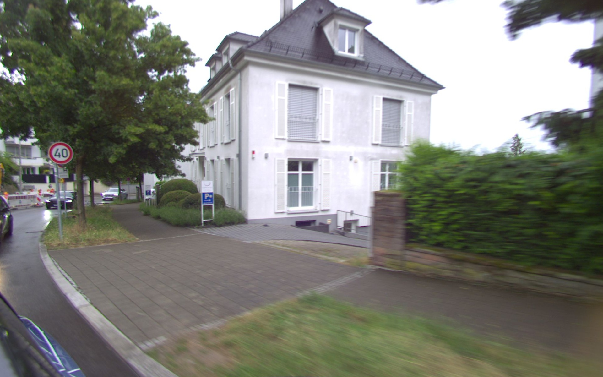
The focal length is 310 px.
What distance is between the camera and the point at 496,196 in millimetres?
4638

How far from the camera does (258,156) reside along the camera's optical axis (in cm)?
1245

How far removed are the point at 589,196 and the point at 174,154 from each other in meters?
10.0

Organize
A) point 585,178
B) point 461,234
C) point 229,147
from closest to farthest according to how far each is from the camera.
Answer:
point 585,178 → point 461,234 → point 229,147

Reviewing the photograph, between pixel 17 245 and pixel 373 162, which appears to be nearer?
pixel 17 245

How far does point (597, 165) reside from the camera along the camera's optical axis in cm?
391

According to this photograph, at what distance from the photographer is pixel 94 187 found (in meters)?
57.3

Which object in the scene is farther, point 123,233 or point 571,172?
point 123,233

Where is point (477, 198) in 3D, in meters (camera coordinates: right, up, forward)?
(2.80, -0.17, 4.86)

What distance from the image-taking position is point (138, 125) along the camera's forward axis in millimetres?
8868

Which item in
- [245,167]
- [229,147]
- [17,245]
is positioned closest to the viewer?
[17,245]

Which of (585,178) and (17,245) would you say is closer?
(585,178)

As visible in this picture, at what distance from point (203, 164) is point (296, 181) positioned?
8.80 metres

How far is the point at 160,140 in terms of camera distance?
31.2ft

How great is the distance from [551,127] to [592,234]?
7.56 feet

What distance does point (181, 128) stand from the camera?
10235 mm

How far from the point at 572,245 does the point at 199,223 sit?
10.6 metres

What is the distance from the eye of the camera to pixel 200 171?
21414mm

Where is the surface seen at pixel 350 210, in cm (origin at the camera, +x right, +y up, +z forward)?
(255, -106, 1475)

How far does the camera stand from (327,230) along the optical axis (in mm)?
13305

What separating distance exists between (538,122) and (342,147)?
350 inches

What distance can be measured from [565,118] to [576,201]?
1955 mm

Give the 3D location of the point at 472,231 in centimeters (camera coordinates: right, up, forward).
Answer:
(279, -69, 499)
